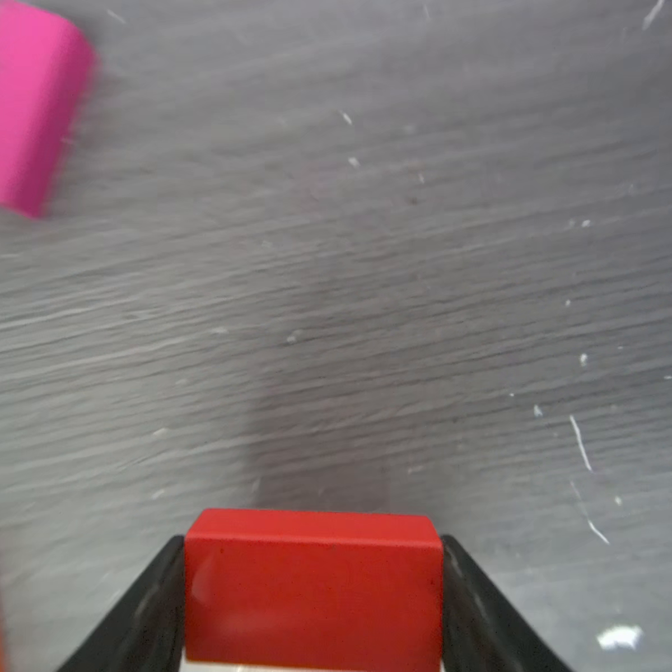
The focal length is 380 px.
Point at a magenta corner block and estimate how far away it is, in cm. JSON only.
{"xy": [28, 68], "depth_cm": 11.8}
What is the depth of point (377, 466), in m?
0.12
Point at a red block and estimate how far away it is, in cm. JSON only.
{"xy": [308, 589], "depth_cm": 8.0}
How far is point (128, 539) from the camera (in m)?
0.13
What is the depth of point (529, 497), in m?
0.12
